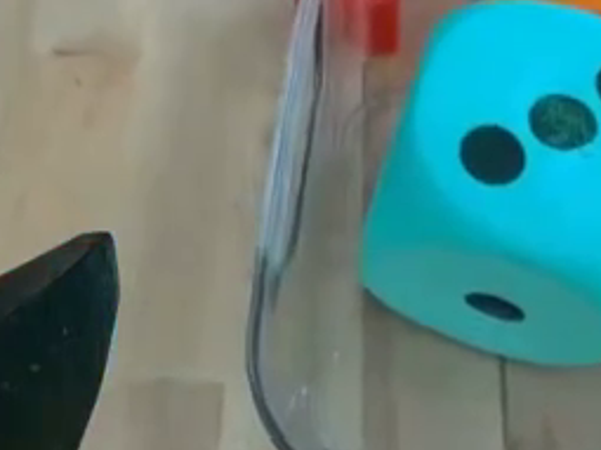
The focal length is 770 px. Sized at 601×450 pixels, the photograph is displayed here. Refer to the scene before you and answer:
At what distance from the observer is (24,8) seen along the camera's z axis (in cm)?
30.7

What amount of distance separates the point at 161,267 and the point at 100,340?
164 millimetres

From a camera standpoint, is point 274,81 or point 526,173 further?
point 274,81

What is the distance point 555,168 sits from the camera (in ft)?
0.609

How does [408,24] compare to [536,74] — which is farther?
[408,24]

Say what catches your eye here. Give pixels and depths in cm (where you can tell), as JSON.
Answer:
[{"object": "clear bin", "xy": [300, 196]}, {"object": "teal die", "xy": [533, 182], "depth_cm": 18.4}]

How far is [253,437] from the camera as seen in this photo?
0.804 ft

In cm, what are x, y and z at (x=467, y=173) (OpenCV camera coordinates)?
(4.1, -1.3, 18.6)

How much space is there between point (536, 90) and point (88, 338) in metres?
0.139

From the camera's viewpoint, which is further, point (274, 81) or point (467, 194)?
point (274, 81)

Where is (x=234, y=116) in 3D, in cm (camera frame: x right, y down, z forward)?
(-2.4, -4.1, 28.9)

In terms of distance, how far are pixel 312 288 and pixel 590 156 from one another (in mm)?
108

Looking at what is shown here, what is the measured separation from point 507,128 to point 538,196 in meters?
0.020

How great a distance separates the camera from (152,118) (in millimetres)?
288

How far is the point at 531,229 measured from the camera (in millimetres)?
181

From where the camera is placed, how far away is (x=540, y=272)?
0.185 m

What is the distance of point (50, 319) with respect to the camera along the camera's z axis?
88 millimetres

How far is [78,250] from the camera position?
0.100 metres
